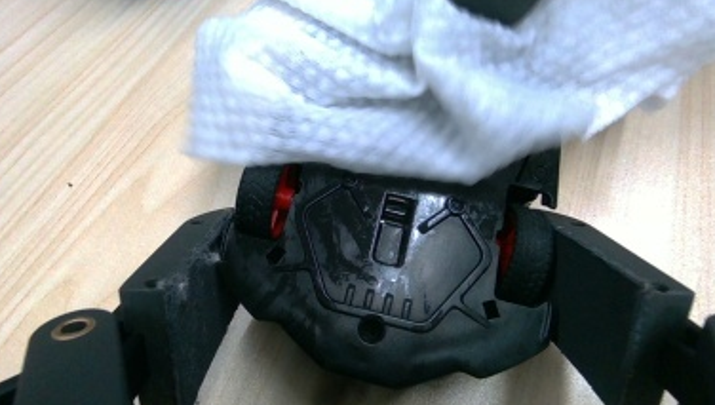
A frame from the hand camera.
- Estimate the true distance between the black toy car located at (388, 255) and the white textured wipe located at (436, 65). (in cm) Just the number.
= 3.7
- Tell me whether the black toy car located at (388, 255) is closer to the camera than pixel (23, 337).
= yes
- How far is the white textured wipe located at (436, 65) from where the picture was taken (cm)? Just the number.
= 7.9
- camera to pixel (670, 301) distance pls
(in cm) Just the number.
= 5.9
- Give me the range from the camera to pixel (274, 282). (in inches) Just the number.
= 3.1
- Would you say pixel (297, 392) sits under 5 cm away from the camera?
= no
